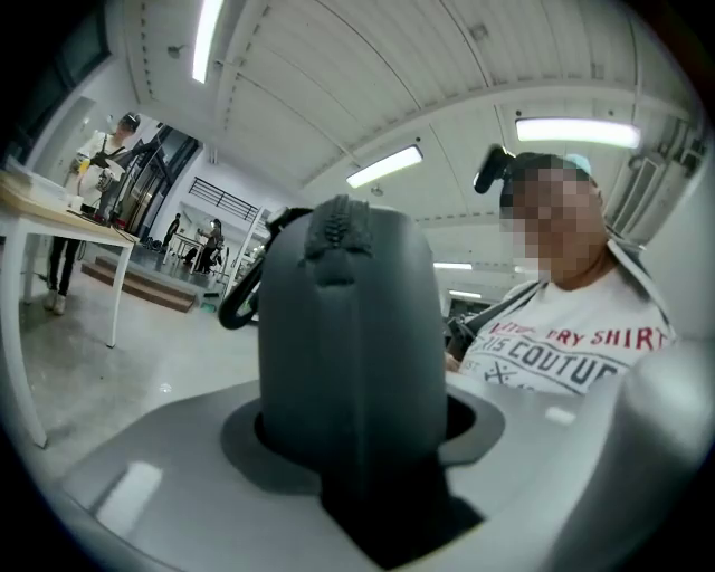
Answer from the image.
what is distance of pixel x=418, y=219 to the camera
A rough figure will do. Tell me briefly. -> Close to 3.0 metres.
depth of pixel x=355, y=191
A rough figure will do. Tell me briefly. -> I'd estimate 2.7 metres.
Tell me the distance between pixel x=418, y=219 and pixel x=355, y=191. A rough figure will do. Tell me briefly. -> Somewhere around 1.3 metres.
